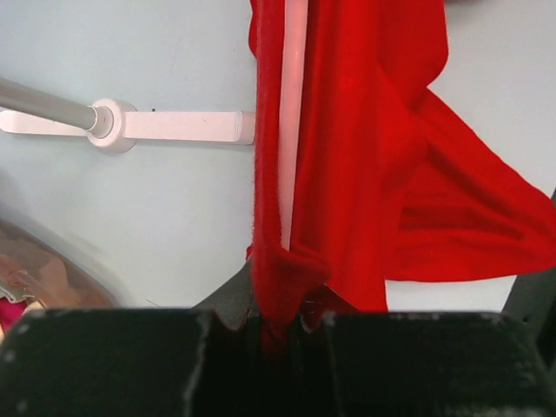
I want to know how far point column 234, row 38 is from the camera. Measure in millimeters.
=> roughly 342mm
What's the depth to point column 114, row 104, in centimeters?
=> roughly 37.2cm
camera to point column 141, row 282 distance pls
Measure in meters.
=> roughly 0.392m
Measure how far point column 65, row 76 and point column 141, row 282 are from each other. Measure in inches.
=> roughly 11.2in
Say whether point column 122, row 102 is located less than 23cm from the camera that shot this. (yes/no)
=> no
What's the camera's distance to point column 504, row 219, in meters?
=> roughly 0.250m
